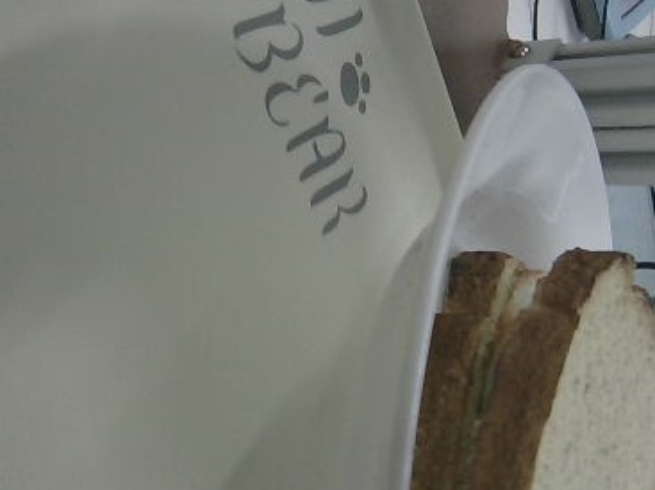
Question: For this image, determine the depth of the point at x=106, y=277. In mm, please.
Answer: Depth: 192 millimeters.

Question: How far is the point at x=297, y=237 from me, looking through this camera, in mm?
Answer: About 251 millimeters from the camera.

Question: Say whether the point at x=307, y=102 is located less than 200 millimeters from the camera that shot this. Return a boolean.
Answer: False

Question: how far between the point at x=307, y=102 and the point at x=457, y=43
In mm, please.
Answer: ~123 millimeters

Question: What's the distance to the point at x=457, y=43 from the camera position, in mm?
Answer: About 349 millimeters.

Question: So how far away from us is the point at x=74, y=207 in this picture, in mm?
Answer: About 185 millimeters from the camera.

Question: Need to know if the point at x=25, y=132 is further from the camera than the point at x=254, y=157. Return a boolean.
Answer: False

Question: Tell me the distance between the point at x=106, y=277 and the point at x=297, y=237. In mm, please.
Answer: 73 millimeters or so.

